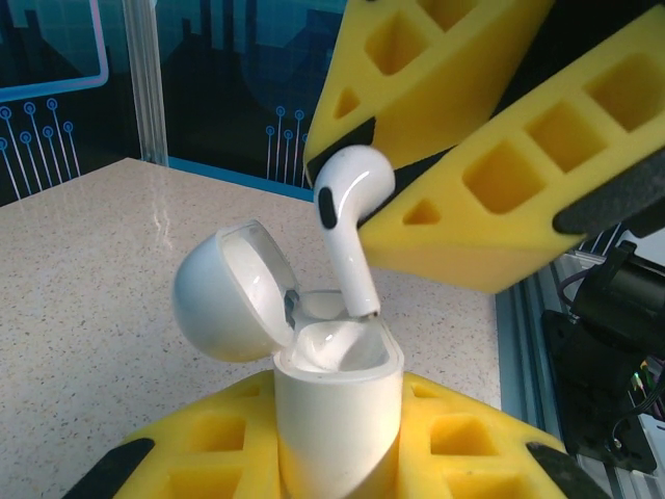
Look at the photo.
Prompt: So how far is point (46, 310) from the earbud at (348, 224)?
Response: 46.6 centimeters

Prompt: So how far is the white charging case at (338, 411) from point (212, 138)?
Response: 81.7 centimeters

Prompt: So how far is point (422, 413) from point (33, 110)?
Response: 74.0 centimeters

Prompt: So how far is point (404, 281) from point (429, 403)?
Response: 47.7 centimeters

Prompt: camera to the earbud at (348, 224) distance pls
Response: 7.1 centimeters

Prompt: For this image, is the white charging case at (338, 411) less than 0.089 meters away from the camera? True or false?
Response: true

